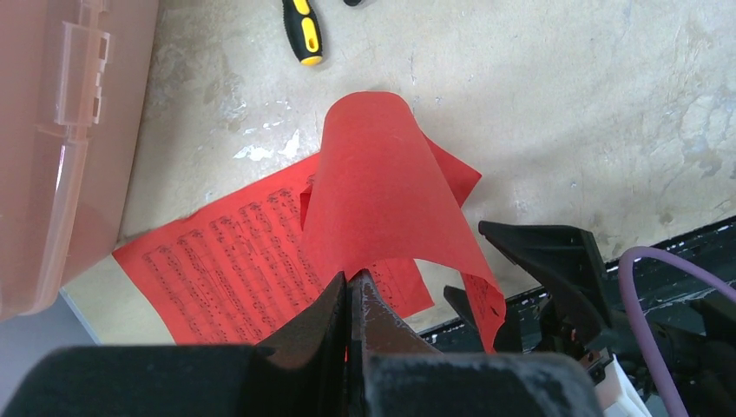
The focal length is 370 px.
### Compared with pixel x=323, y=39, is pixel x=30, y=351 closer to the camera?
nope

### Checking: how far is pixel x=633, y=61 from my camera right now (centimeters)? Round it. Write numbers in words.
thirty-five centimetres

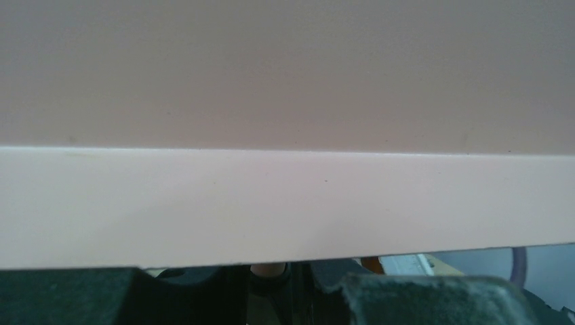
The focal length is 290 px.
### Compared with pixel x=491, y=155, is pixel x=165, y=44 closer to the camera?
yep

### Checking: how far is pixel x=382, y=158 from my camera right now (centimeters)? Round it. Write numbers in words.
eleven centimetres

